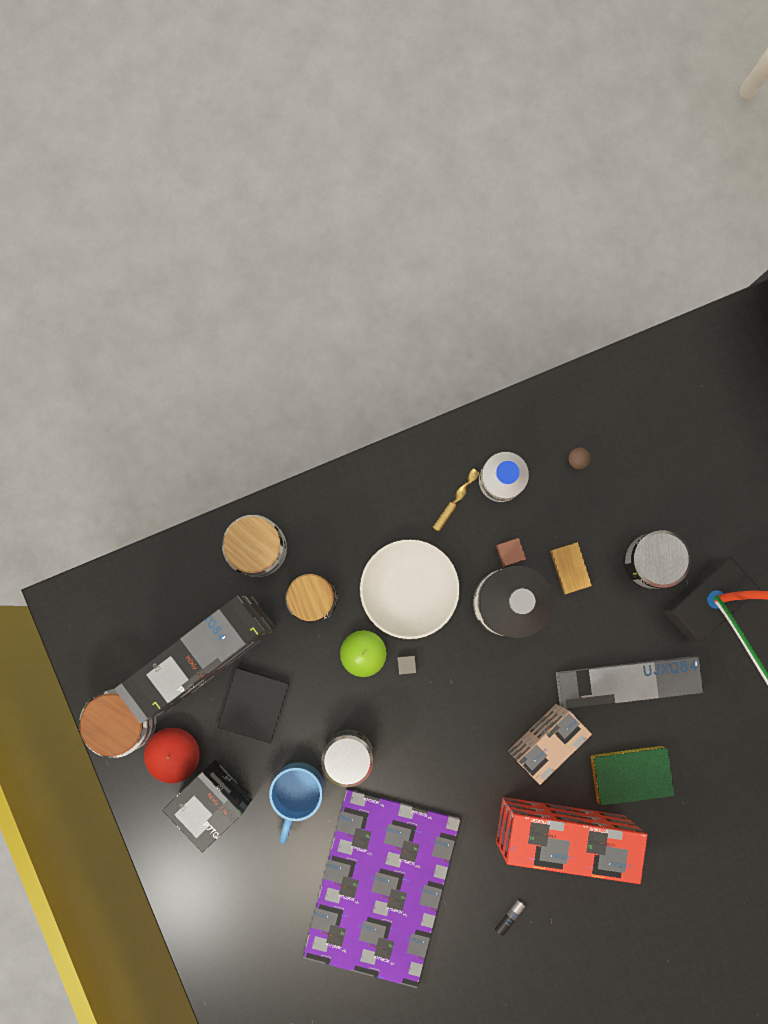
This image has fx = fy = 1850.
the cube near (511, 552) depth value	2.5 m
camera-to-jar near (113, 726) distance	2.3 m
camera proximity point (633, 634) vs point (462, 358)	point (633, 634)
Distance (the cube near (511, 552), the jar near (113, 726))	0.6 m
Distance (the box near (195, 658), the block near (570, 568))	0.6 m
